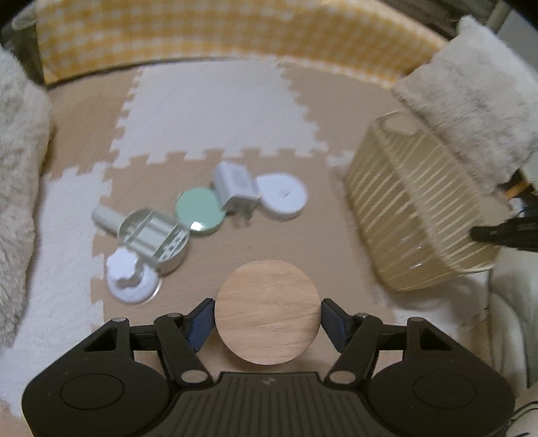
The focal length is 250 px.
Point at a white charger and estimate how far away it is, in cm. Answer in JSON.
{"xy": [235, 186], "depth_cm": 22.9}
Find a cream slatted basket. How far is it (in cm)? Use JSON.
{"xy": [413, 215], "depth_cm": 18.6}
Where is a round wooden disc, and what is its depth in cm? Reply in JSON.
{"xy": [267, 312], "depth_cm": 13.8}
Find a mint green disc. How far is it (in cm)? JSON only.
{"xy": [200, 211], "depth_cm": 23.1}
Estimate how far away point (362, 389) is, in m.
0.058
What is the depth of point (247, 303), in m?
0.139
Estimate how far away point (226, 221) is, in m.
0.248
